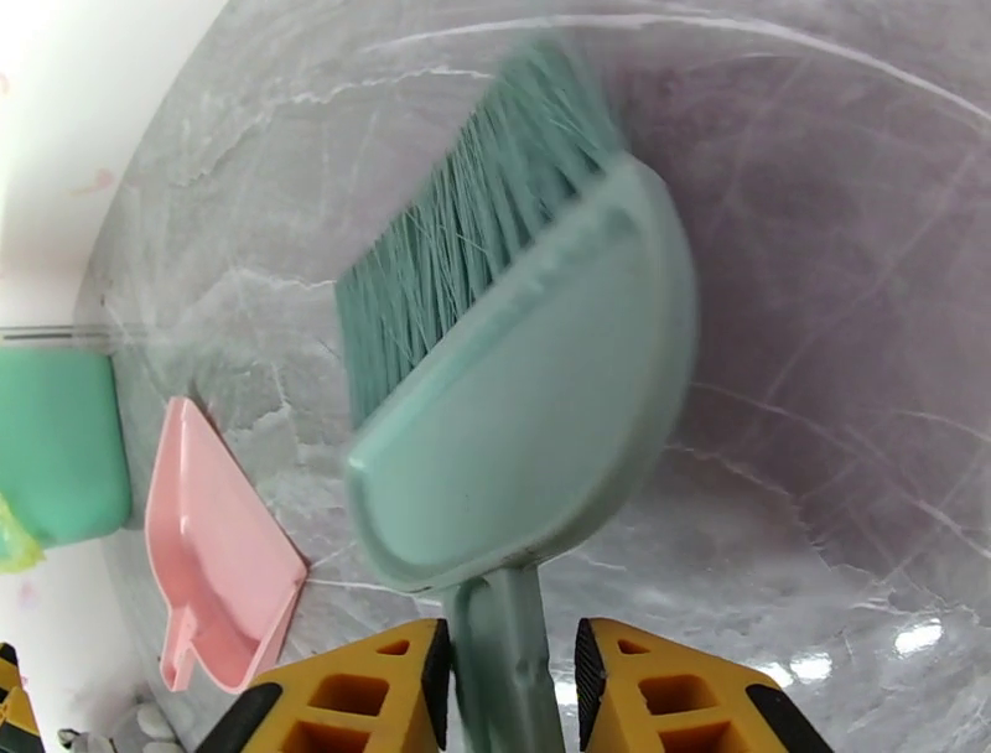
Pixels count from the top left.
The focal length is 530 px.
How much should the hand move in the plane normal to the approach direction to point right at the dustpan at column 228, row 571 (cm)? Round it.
16 cm left / 13 cm down
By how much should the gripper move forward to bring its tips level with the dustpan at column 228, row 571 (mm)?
117 mm
